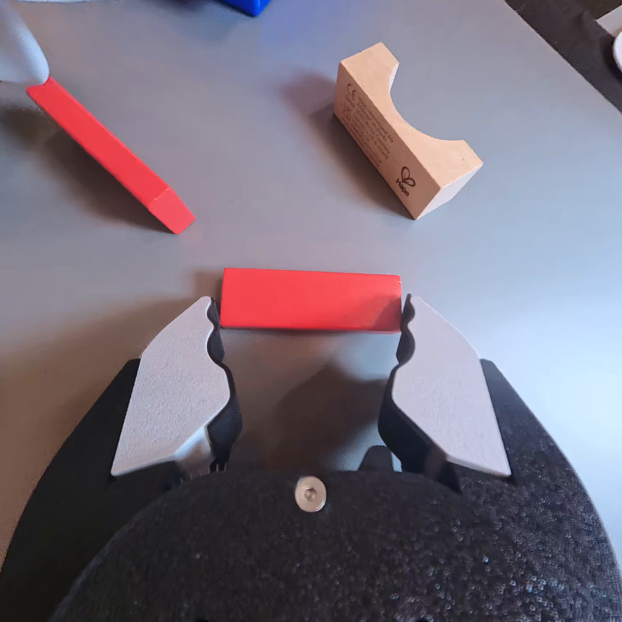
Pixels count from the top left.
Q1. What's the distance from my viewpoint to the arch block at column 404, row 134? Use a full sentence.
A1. From where the picture was taken, the arch block at column 404, row 134 is about 13.4 centimetres away.

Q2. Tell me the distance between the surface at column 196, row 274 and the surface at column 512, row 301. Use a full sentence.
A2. The straight-line distance between the surface at column 196, row 274 and the surface at column 512, row 301 is 18.0 centimetres.

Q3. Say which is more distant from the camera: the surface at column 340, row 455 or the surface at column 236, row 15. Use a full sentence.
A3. Seen from the camera, of the surface at column 340, row 455 and the surface at column 236, row 15 the further one is the surface at column 236, row 15.

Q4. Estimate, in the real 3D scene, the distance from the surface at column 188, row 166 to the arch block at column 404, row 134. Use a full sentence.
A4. The distance separating the surface at column 188, row 166 and the arch block at column 404, row 134 is roughly 12.4 centimetres.

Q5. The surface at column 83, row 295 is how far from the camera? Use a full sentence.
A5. From the look of it, the surface at column 83, row 295 is 13.9 centimetres from the camera.

